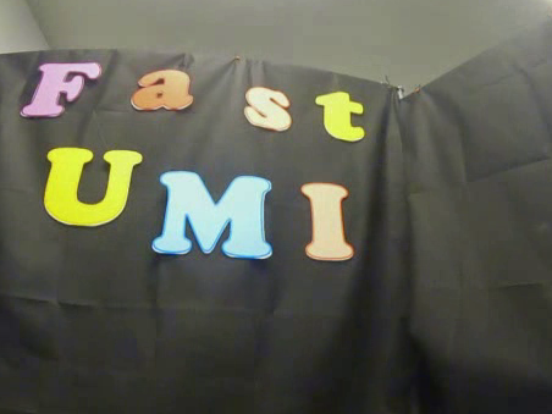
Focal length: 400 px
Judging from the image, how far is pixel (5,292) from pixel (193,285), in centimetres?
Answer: 60 centimetres
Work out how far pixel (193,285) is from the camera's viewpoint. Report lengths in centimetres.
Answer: 118 centimetres
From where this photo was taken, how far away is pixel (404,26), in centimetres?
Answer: 255 centimetres
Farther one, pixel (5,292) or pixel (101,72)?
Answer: Pixel (101,72)
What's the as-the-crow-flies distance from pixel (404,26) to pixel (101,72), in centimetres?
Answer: 214 centimetres
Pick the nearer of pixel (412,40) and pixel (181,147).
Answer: Pixel (181,147)
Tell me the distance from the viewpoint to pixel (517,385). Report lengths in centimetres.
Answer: 77 centimetres
